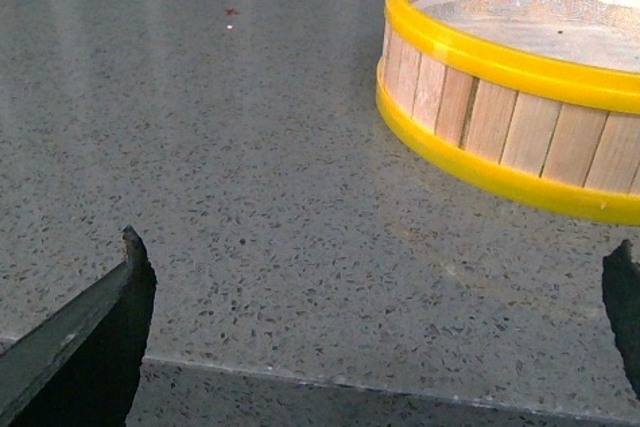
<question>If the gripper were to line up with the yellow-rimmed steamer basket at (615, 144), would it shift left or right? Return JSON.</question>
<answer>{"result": "right"}</answer>
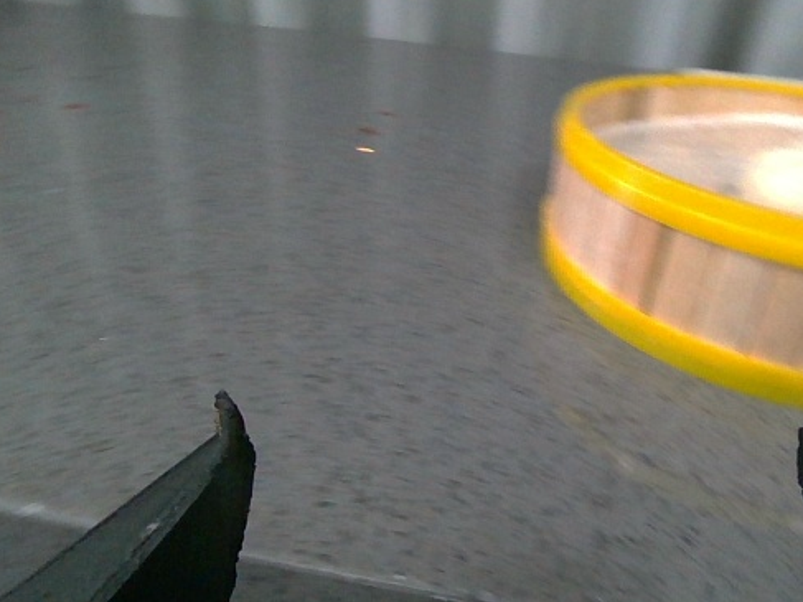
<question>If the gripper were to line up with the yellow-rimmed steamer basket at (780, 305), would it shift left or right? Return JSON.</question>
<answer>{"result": "right"}</answer>
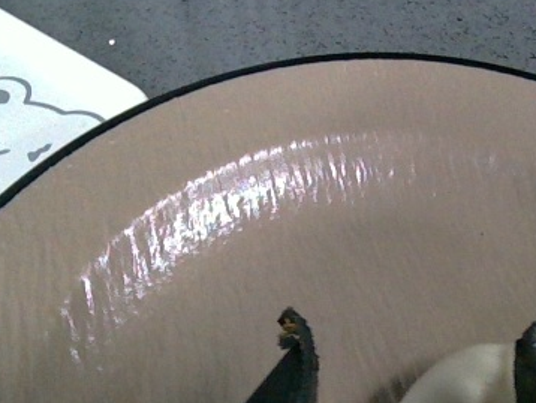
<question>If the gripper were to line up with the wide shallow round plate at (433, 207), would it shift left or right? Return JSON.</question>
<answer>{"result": "right"}</answer>
